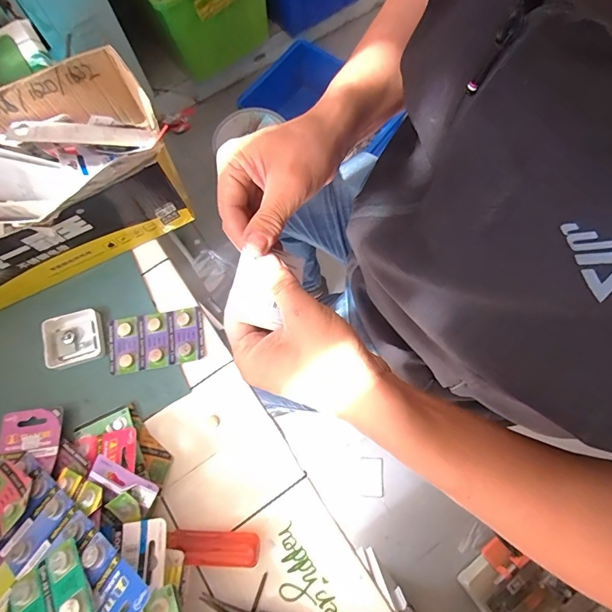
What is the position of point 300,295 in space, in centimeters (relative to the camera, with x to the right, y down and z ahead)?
(-0.3, -0.6, 24.3)

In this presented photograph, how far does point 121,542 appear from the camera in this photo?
269 mm

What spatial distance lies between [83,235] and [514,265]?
320mm

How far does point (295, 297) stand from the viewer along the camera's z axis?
0.793 feet

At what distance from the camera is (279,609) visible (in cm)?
28.0

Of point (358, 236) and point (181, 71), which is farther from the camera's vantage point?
point (181, 71)

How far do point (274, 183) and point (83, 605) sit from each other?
28.3 cm

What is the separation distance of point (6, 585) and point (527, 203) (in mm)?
386

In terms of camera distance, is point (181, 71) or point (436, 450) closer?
point (436, 450)

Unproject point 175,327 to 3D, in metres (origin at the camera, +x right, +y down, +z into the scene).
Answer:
(-0.117, 0.019, 0.347)

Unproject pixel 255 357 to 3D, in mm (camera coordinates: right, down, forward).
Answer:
(-32, 33, 248)

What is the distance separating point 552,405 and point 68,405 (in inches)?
13.87

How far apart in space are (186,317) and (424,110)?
24.8 cm

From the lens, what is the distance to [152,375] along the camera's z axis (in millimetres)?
334

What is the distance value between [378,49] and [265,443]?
32.9cm

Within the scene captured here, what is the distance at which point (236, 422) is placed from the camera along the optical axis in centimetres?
32.3

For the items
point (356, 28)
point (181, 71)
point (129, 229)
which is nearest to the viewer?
point (129, 229)

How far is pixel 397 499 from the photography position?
3.106ft

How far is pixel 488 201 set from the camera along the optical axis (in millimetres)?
185

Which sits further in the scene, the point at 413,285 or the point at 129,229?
the point at 129,229

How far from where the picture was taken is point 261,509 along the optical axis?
30.3 cm

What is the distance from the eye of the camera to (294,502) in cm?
30.2

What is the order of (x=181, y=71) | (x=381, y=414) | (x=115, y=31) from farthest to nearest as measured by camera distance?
(x=181, y=71), (x=115, y=31), (x=381, y=414)
